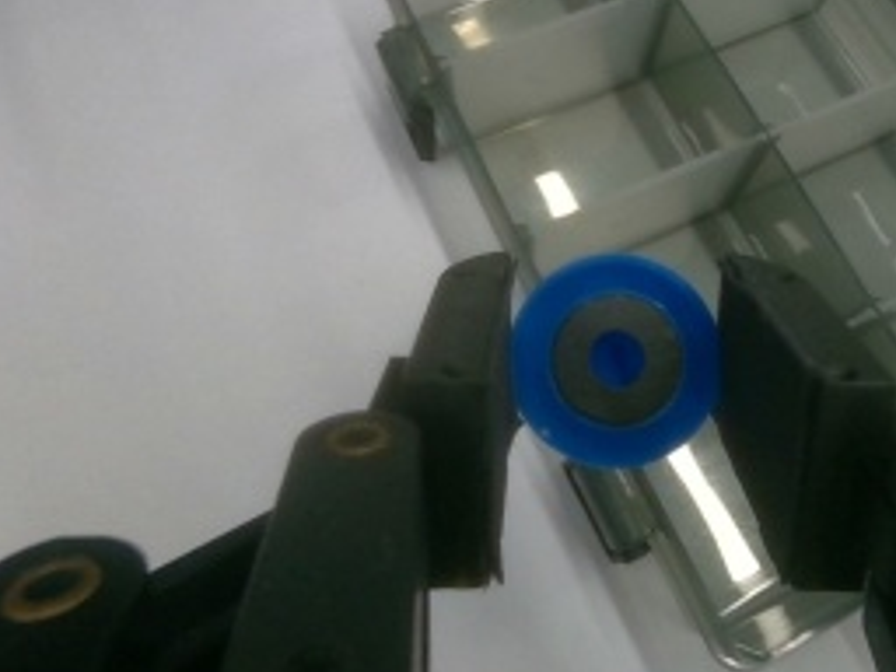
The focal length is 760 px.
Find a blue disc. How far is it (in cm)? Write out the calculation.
Location: (603, 281)
Opposite edges: (616, 257), (616, 467)
Span in pixels = 467 − 257 = 210 px
Real span ≈ 2.4 cm
Distance = focal length × real span / span in pixels = 760 × 2.4 / 210 = 8.7 cm
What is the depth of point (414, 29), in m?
0.185
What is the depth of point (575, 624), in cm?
17.9
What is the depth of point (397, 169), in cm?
21.7
